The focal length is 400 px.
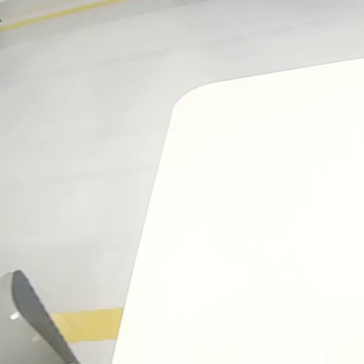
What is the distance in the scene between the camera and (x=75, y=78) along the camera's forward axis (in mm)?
2538

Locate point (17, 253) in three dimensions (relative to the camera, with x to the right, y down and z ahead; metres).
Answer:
(-0.599, 0.270, 1.632)

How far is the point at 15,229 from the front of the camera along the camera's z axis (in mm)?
1744

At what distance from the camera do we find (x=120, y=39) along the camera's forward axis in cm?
272.2

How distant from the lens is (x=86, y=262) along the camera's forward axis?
4.821 feet

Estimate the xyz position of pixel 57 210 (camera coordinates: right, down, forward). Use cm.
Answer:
(-47.6, 11.9, 173.6)

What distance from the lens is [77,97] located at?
236.3 cm

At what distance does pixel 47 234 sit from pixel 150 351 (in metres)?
1.409

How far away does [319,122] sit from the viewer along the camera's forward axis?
45.9 cm

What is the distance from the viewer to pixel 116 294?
4.312 ft

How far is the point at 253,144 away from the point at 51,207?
1.429m

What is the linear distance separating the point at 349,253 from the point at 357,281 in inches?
1.16

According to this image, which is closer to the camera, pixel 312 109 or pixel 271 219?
pixel 271 219

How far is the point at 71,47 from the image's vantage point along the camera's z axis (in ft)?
9.440

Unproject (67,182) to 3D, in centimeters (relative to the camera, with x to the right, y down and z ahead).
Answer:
(-46.0, 1.0, 185.1)

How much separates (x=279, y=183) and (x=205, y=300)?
5.76 inches

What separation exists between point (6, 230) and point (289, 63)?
138.4cm

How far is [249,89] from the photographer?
55.3 cm

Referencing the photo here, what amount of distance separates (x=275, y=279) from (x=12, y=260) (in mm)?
1475
